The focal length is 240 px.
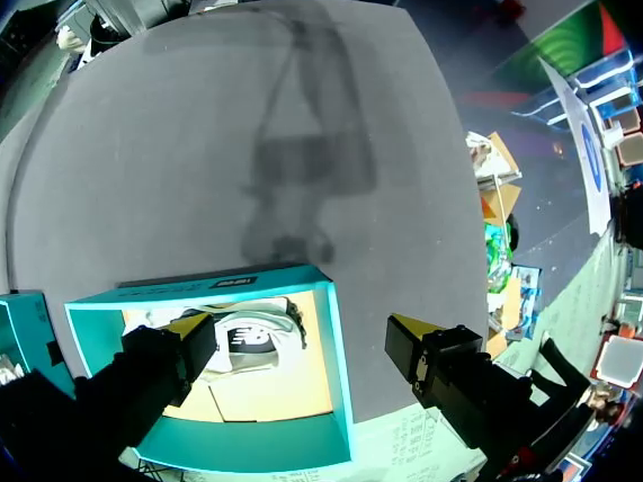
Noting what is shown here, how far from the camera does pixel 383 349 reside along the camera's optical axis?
388 mm

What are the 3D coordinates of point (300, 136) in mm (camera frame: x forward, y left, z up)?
(360, 34, 169)

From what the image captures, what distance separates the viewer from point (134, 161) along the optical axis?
31.3 centimetres

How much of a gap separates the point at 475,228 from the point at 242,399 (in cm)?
55.6

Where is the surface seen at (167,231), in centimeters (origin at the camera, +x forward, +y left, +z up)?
(32.8, 24.9, 1.4)

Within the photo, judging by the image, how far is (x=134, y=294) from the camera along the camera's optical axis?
24.3 centimetres

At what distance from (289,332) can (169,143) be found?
35.9 cm

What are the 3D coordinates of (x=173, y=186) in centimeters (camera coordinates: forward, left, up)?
(32.8, 24.0, 8.8)

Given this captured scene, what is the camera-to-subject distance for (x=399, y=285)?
15.37 inches

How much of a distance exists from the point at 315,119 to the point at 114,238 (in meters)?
0.419

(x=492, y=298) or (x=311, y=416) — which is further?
(x=492, y=298)

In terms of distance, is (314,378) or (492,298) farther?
(492,298)

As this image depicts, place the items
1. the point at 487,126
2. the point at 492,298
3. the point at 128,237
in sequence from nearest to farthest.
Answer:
1. the point at 128,237
2. the point at 492,298
3. the point at 487,126

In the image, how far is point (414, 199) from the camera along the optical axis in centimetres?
39.3

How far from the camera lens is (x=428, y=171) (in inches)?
15.66

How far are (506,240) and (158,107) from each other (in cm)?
115.6

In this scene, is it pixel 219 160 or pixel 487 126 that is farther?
pixel 487 126

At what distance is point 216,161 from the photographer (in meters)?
0.339

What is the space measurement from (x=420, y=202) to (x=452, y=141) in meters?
0.166

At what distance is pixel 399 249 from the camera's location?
389 mm

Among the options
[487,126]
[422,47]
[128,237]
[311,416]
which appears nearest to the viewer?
[128,237]

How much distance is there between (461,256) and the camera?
41.2 cm

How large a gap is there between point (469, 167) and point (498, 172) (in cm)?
58.2
